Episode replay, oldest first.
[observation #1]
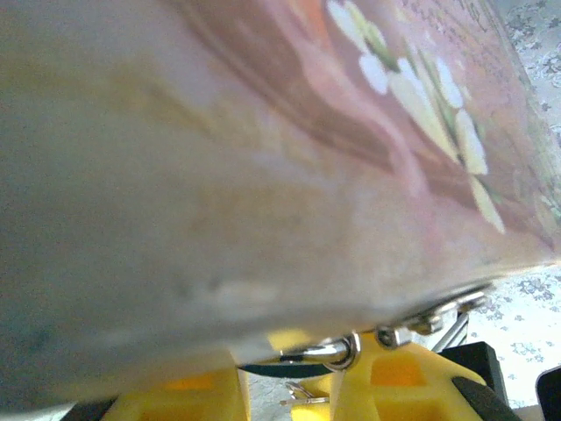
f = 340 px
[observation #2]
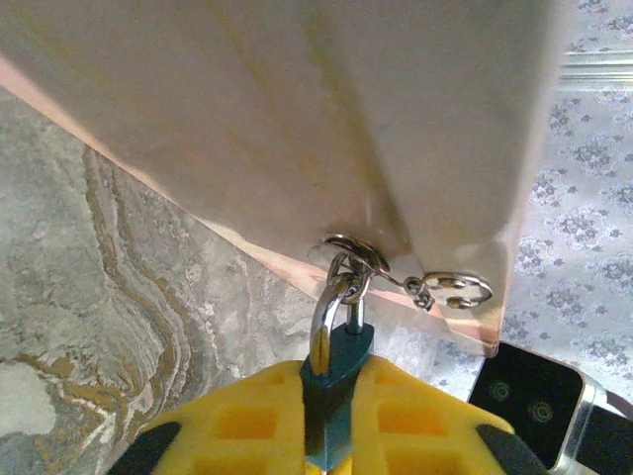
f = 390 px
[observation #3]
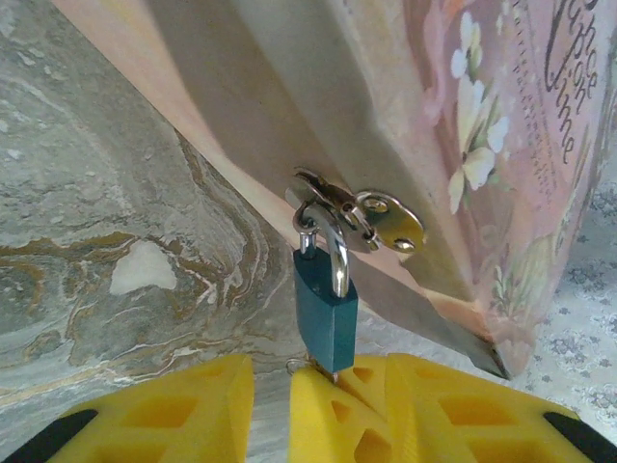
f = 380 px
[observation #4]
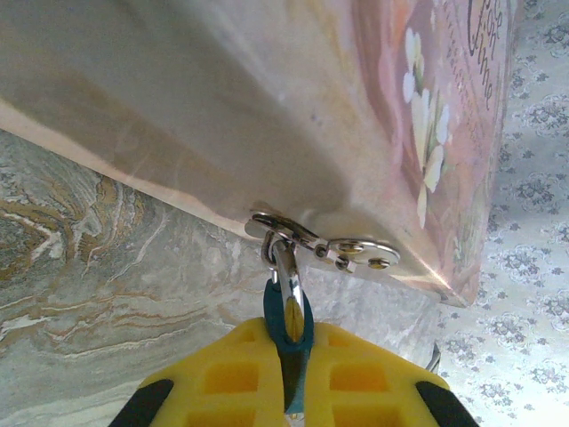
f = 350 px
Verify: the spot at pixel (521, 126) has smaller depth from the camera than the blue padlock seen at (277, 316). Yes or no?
No.
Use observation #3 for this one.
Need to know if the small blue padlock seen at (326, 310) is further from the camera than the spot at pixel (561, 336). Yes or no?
No.
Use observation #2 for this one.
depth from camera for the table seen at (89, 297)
Around 9.0 centimetres.
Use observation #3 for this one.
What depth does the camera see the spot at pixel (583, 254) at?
The camera is 53.1 centimetres from the spot at pixel (583, 254).
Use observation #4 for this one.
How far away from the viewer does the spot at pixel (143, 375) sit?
The depth is 13.3 centimetres.
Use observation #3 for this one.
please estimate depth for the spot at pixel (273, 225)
Roughly 15.2 centimetres from the viewpoint.
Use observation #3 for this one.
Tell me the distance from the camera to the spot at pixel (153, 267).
12.4 centimetres or so.
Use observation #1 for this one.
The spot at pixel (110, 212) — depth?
That's 4.9 centimetres.
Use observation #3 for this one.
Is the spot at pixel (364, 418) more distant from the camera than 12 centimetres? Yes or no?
No.
